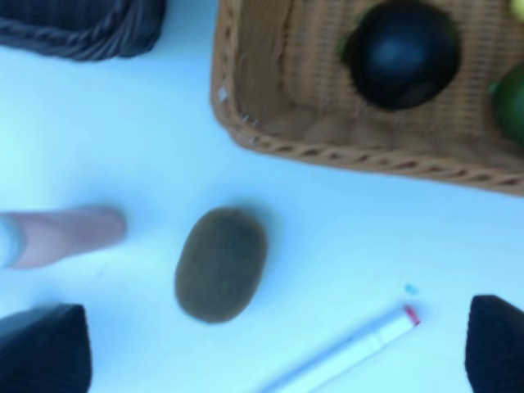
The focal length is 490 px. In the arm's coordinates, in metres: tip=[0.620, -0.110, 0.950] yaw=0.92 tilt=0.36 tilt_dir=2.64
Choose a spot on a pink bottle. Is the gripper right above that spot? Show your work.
Pink bottle: at (35, 239)
Where the gripper would land: (286, 230)
Gap right in the picture ≈ -0.122 m
Gap up in the picture ≈ 0.008 m
Picture right, in the arm's axes = (cos(yaw), sin(yaw)) = (cos(0.92), sin(0.92)) = (0.606, 0.796)
Picture up, in the arm's axes = (-sin(yaw), cos(yaw)) = (-0.796, 0.606)
Move = gap right · picture right + gap up · picture up = -0.122 · (0.606, 0.796) + 0.008 · (-0.796, 0.606) = (-0.080, -0.092) m
New position = tip + move = (0.620, -0.110) + (-0.080, -0.092) = (0.540, -0.202) m
Distance to move = √((-0.080)² + (-0.092)²) = 0.122 m
Lined up (within 0.02 m)? 0.122 ≥ 0.02, so no
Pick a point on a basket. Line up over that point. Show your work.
Basket: at (286, 100)
Where the gripper would land: (286, 230)
Gap right in the picture ≈ 0.001 m
Gap up in the picture ≈ 0.088 m
Picture right, in the arm's axes = (cos(yaw), sin(yaw)) = (cos(0.92), sin(0.92)) = (0.606, 0.796)
Picture up, in the arm's axes = (-sin(yaw), cos(yaw)) = (-0.796, 0.606)
Move = gap right · picture right + gap up · picture up = 0.001 · (0.606, 0.796) + 0.088 · (-0.796, 0.606) = (-0.069, 0.054) m
New position = tip + move = (0.620, -0.110) + (-0.069, 0.054) = (0.551, -0.056) m
Distance to move = √((-0.069)² + 0.054²) = 0.088 m
Lined up before the move (within 0.02 m)? 0.088 ≥ 0.02, so no
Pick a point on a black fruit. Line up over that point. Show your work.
Black fruit: at (401, 55)
Where the gripper would land: (286, 230)
Gap right in the picture ≈ 0.061 m
Gap up in the picture ≈ 0.101 m
Picture right, in the arm's axes = (cos(yaw), sin(yaw)) = (cos(0.92), sin(0.92)) = (0.606, 0.796)
Picture up, in the arm's axes = (-sin(yaw), cos(yaw)) = (-0.796, 0.606)
Move = gap right · picture right + gap up · picture up = 0.061 · (0.606, 0.796) + 0.101 · (-0.796, 0.606) = (-0.043, 0.110) m
New position = tip + move = (0.620, -0.110) + (-0.043, 0.110) = (0.577, 0.000) m
Distance to move = √((-0.043)² + 0.110²) = 0.118 m
Lined up before the move (within 0.02 m)? 0.118 ≥ 0.02, so no
